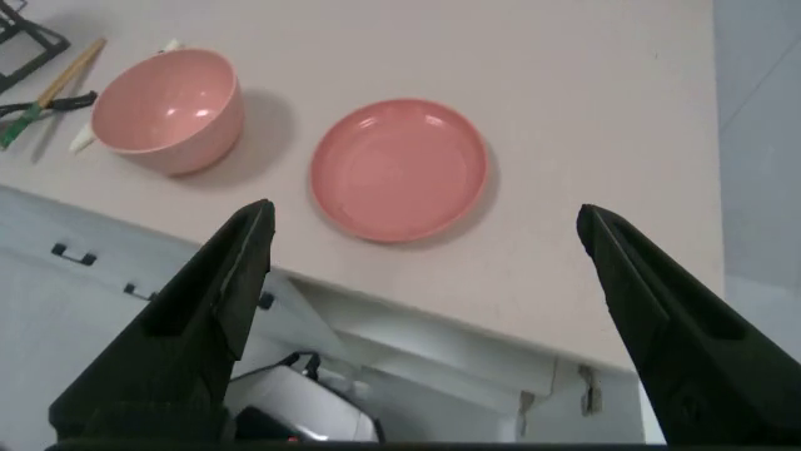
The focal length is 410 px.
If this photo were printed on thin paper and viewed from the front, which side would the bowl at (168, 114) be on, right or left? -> left
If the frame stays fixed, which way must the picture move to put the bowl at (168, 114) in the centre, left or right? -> right
